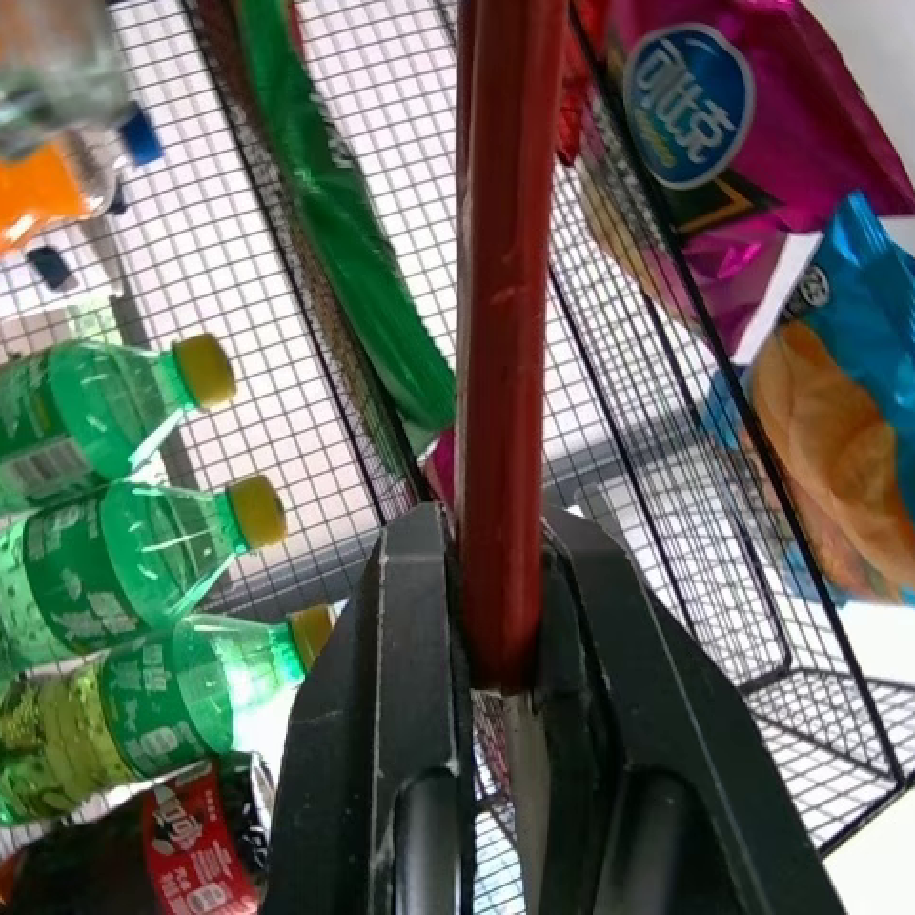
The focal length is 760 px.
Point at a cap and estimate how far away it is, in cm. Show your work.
Pixel: (201, 357)
Edges: (192, 338), (218, 402)
Apparent span = √((218 - 192)² + (402 - 338)²) = 69 px
True span ≈ 2.8 cm
Distance = focal length · true span / apparent span = 760 · 2.8 / 69 = 30.8 cm
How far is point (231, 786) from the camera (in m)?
0.29
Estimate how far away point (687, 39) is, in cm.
24.3
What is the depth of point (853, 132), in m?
0.23
